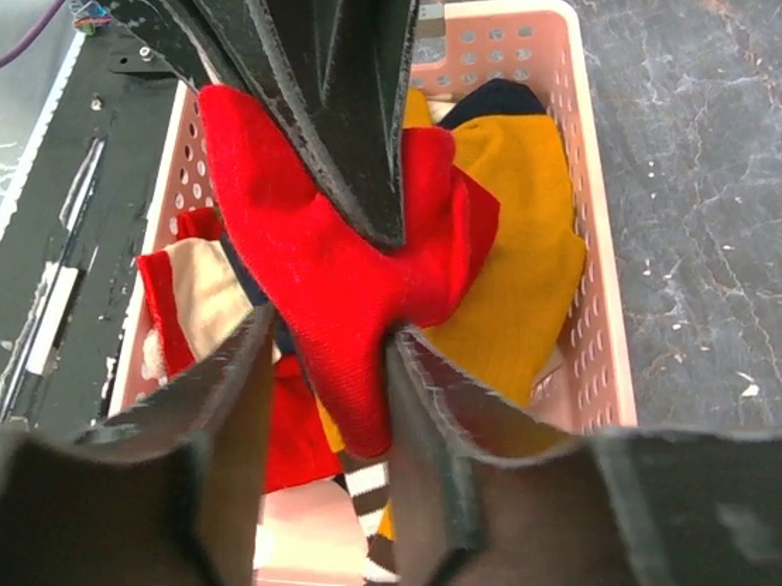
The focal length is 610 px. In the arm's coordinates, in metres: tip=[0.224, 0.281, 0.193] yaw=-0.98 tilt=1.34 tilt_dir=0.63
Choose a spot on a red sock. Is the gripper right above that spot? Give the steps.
Red sock: at (329, 260)
Spot straight below the gripper: (325, 317)
Offset right in the picture ≈ 0.006 m
Offset up in the picture ≈ 0.005 m
Picture right, in the arm's axes = (cos(yaw), sin(yaw)) = (cos(-0.98), sin(-0.98)) = (0.557, -0.830)
Picture up, in the arm's axes = (-sin(yaw), cos(yaw)) = (0.830, 0.557)
Move = offset right × picture right + offset up × picture up = 0.006 × (0.557, -0.830) + 0.005 × (0.830, 0.557) = (0.007, -0.002) m
New position = tip + move = (0.224, 0.281) + (0.007, -0.002) = (0.231, 0.279) m
Length of the move = √(0.007² + (-0.002)²) = 0.007 m
Lined up (within 0.02 m)? 0.007 < 0.02, so yes
